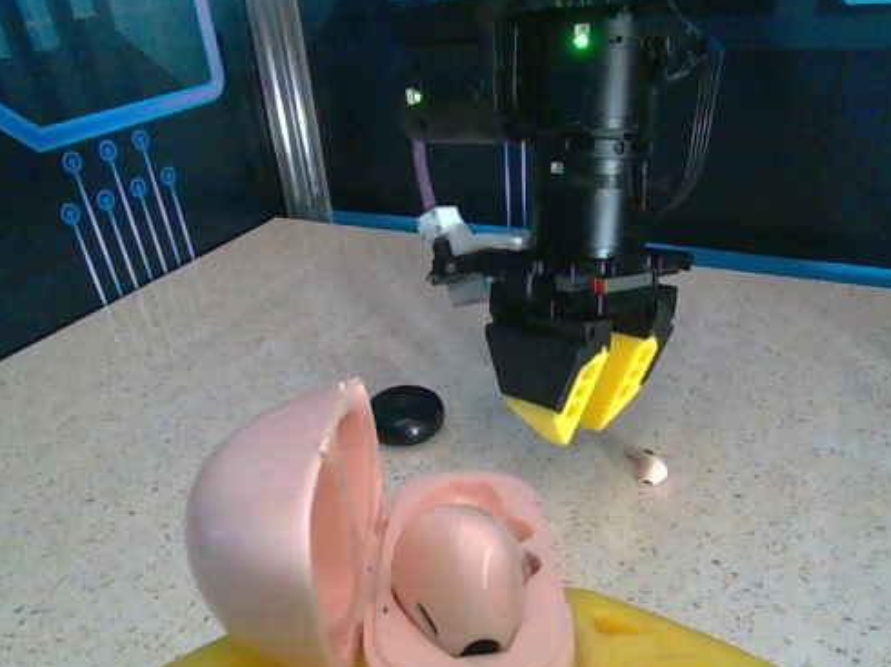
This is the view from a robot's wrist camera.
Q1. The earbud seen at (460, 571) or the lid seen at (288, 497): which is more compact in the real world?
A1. The earbud.

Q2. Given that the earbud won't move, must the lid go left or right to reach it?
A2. Right.

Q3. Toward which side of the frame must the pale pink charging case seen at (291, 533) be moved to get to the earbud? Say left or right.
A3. Right.

